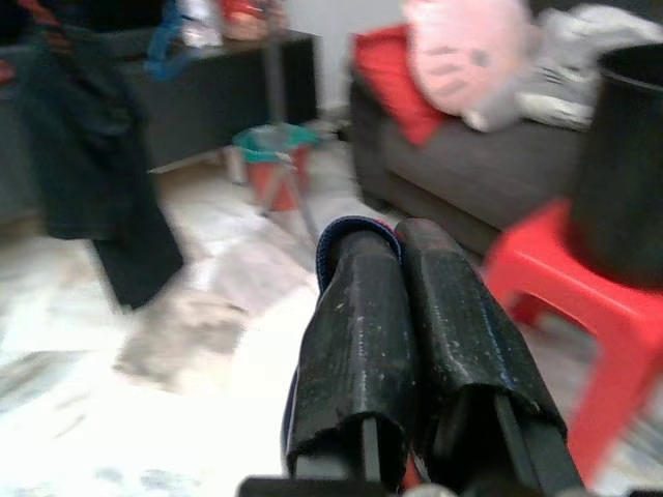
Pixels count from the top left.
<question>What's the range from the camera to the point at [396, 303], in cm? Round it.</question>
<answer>about 6 cm</answer>
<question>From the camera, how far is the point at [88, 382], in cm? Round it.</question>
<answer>about 99 cm</answer>
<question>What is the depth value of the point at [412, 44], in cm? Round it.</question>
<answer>about 104 cm</answer>
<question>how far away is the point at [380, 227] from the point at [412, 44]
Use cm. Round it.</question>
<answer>about 109 cm</answer>
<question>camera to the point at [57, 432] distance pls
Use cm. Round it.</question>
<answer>about 90 cm</answer>
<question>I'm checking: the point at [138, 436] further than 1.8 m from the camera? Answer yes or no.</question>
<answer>no</answer>
